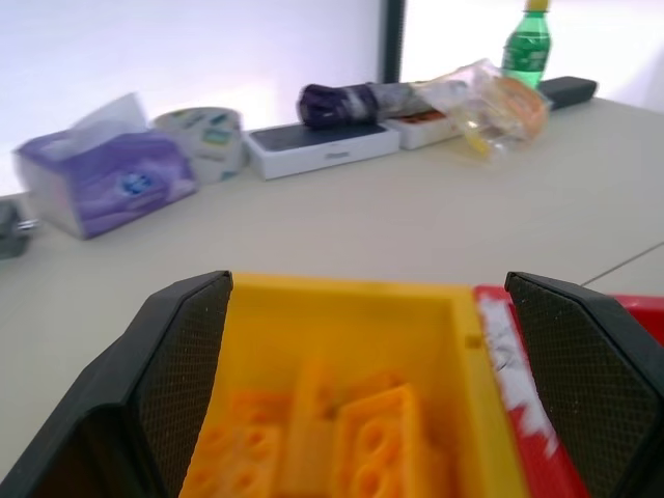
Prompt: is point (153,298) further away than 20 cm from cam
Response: no

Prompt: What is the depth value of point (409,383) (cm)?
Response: about 19.1 cm

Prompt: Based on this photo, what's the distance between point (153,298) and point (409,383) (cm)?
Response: about 14.3 cm

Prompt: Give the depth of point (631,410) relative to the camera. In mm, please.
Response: about 61 mm

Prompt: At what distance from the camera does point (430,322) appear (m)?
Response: about 0.176 m

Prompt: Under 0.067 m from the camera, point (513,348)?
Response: no

